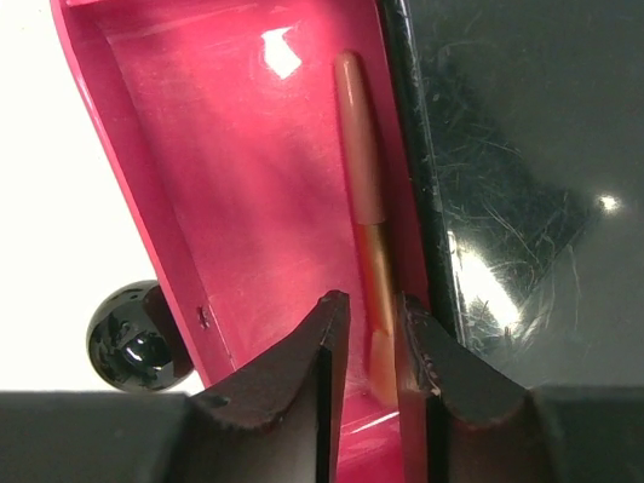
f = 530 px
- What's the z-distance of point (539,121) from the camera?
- 11.5 cm
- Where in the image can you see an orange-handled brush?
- (363,173)
